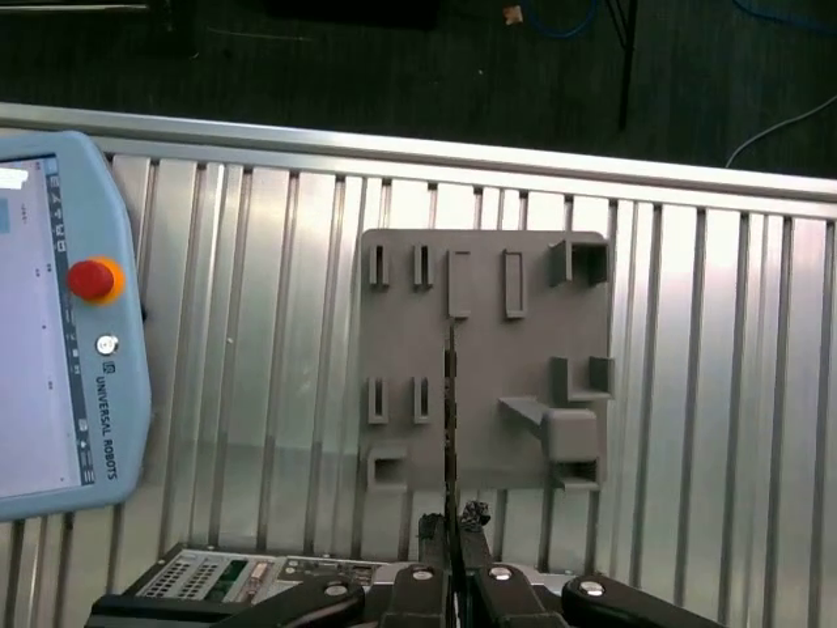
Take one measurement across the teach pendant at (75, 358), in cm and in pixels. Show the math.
Real size ~ 29.1 cm
Edge pixels: (75, 132), (75, 509)
Size in pixels = 509 - 132 = 377 px
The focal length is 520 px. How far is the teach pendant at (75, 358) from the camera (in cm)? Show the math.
Distance = focal length * real size / size in pixels = 520 * 29.1 / 377 = 40.1 cm
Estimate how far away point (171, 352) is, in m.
0.428
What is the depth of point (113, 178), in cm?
43.1
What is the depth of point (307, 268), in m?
0.436
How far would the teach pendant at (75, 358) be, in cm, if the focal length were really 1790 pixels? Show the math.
Distance = focal length * real size / size in pixels = 1790 * 29.1 / 377 = 138.2 cm
